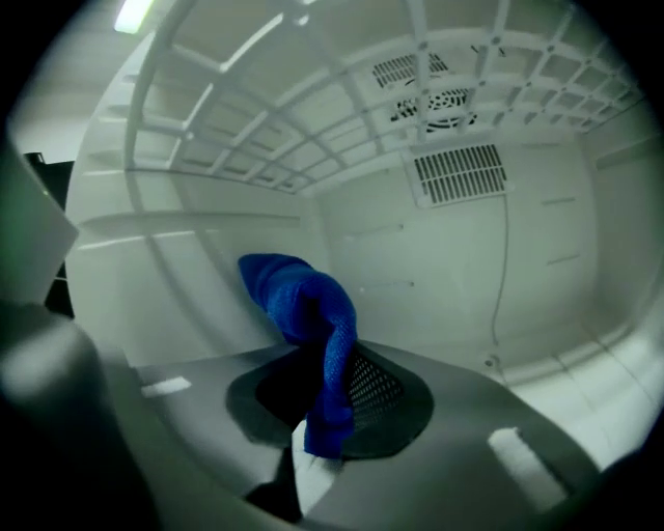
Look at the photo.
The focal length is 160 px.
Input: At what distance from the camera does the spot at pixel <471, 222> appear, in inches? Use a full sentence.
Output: The estimated depth of the spot at pixel <471, 222> from the camera is 4.7 inches.
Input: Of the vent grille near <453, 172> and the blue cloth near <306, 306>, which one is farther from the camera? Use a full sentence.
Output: Of the blue cloth near <306, 306> and the vent grille near <453, 172>, the more remote from the camera is the vent grille.
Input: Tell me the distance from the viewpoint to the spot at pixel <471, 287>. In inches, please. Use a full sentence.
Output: The estimated depth of the spot at pixel <471, 287> from the camera is 5.0 inches.
